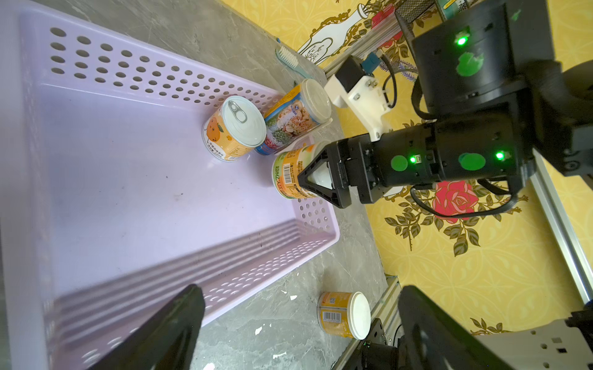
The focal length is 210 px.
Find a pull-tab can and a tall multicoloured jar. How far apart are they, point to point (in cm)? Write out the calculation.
Pull-tab can: pixel (233, 128), depth ≈ 28.6 cm
Tall multicoloured jar: pixel (295, 117), depth ≈ 31.8 cm
Difference in the image plane ≈ 8.8 cm
Depth difference = 31.8 − 28.6 = 3.2 cm
Total distance = √(difference in the image plane² + depth difference²) = √(8.8² + 3.2²) = 9.4 cm
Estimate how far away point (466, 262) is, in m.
0.577
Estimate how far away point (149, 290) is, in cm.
21.5
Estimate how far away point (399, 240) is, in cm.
68.5
